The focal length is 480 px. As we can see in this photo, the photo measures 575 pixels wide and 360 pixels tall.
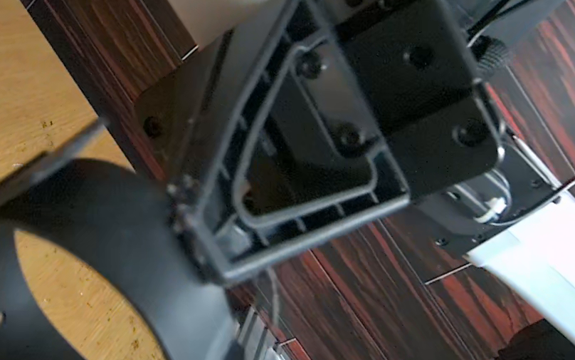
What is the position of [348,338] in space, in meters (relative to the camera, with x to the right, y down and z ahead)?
(0.084, 0.230, 0.803)

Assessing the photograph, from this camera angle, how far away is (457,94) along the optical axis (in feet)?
0.506

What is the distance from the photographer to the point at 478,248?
301 mm

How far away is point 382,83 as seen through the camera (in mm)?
154

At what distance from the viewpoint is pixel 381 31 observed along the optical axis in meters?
0.149

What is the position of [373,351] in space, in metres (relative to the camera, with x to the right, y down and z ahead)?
(0.120, 0.246, 0.803)

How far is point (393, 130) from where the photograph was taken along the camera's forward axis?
0.154m

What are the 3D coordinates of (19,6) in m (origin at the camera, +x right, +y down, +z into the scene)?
(-0.401, -0.244, 0.641)

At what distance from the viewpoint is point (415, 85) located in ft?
0.508

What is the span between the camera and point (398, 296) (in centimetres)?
76.4

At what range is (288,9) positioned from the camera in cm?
13.1

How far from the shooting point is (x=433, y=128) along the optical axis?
15.3 centimetres

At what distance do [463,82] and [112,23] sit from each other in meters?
0.648

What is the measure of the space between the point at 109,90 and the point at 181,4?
632 millimetres
